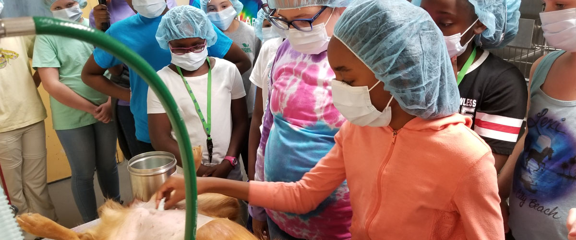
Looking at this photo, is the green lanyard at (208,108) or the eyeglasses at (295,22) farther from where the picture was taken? The green lanyard is the more distant one.
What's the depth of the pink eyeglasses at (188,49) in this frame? I'd say 1.68 meters.
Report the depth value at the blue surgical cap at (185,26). Its depth is about 1.68 meters.
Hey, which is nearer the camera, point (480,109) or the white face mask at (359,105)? Should be the white face mask at (359,105).
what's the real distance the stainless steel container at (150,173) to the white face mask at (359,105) ~0.49 meters
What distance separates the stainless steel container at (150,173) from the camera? About 1.12 meters from the camera.
